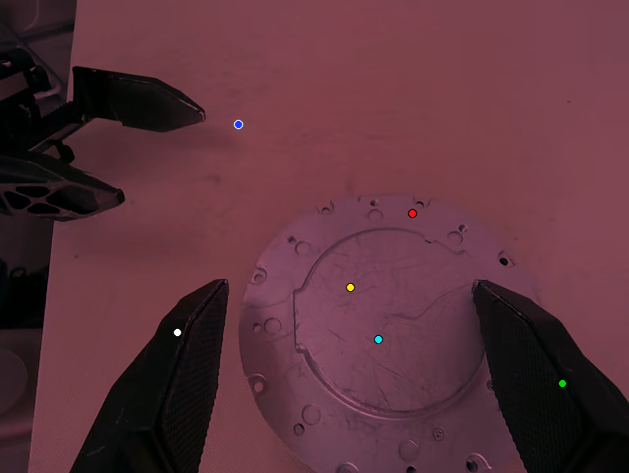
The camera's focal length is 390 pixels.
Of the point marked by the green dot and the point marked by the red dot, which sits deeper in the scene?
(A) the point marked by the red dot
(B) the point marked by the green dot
A

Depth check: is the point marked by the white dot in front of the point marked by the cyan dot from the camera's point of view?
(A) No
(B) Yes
B

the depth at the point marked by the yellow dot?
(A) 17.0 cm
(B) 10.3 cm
B

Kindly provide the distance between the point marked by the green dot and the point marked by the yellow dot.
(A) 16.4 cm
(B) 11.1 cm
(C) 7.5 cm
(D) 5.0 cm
D

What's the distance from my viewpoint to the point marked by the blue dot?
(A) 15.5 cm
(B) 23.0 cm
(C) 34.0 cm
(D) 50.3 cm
B

